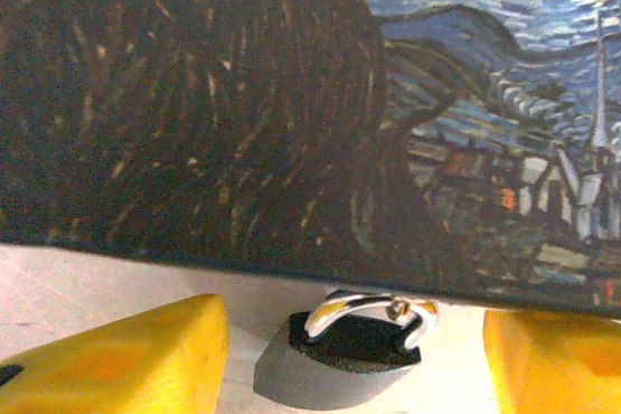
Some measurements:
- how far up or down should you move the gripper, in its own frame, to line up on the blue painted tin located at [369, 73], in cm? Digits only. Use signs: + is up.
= +5.4
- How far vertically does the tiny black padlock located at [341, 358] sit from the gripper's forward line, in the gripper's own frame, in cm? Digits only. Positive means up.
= -1.7
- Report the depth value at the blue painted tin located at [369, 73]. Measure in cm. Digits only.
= 6.4
